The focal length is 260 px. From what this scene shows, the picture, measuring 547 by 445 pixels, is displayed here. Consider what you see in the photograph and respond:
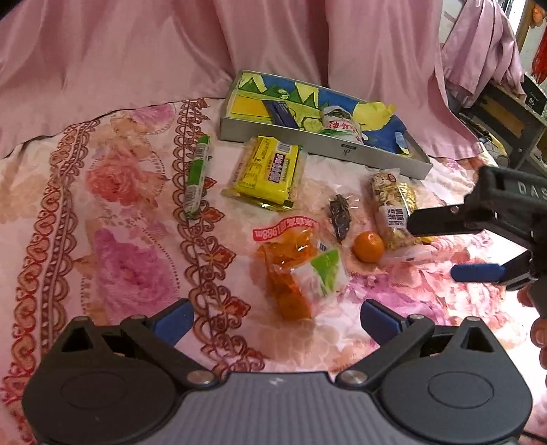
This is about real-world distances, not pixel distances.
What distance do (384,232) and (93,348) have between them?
281 millimetres

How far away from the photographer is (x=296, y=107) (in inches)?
19.08

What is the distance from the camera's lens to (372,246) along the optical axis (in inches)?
10.16

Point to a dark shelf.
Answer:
[504,127]

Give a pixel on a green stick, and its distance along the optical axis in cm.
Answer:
[197, 176], 27.1 cm

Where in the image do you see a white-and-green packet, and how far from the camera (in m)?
(340, 125), 0.411 m

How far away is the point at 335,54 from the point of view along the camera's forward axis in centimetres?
47.9

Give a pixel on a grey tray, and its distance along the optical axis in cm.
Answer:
[310, 143], 35.7 cm

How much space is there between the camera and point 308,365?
0.567 ft

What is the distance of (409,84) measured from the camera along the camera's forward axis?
0.53 metres

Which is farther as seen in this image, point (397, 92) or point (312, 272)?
point (397, 92)

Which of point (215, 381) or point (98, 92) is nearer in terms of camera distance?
point (215, 381)

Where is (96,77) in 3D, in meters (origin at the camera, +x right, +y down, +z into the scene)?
(-0.332, -0.279, 0.350)

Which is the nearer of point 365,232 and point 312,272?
point 312,272

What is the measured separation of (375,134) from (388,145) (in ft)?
0.13

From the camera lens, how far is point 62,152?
0.836 ft

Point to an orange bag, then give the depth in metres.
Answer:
[297,275], 0.170 metres

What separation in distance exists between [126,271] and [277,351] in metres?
0.14

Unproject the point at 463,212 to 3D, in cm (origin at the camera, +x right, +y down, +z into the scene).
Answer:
(9.9, -0.7, 11.1)

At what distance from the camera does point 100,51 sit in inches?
13.36

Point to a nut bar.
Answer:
[394, 208]

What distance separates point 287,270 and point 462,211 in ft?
0.37

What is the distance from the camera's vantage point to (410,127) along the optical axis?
1.797 feet
